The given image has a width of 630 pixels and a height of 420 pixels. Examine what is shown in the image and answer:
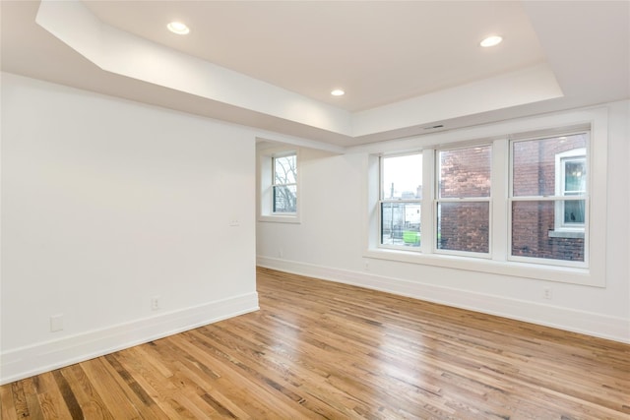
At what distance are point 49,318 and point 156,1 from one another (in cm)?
256

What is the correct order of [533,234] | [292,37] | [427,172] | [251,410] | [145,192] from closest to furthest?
[251,410]
[292,37]
[145,192]
[533,234]
[427,172]

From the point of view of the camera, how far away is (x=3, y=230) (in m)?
2.44

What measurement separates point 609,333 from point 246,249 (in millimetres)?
3922

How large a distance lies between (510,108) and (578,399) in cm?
263

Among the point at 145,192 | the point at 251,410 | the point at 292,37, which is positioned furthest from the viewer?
the point at 145,192

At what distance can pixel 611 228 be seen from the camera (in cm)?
323

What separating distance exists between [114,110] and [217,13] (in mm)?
1433

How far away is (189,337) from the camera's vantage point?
3.23m

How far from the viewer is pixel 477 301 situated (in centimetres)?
405

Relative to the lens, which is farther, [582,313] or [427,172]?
[427,172]

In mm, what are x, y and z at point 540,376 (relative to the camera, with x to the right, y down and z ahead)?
(1730, 1274, 2484)

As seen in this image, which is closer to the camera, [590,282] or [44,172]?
[44,172]

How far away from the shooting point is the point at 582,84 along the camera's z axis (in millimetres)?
2736

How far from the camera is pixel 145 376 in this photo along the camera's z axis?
2494 millimetres

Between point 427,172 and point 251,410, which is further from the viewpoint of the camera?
point 427,172

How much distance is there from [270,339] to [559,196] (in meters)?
3.54

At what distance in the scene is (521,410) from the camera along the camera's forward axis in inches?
81.7

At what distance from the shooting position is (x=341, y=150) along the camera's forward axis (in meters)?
5.45

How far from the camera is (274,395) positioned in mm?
2240

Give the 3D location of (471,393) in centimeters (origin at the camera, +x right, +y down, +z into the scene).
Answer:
(108, 128, 225)

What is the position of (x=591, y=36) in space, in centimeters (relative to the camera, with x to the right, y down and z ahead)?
(166, -104, 196)

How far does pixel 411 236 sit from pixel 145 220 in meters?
3.64
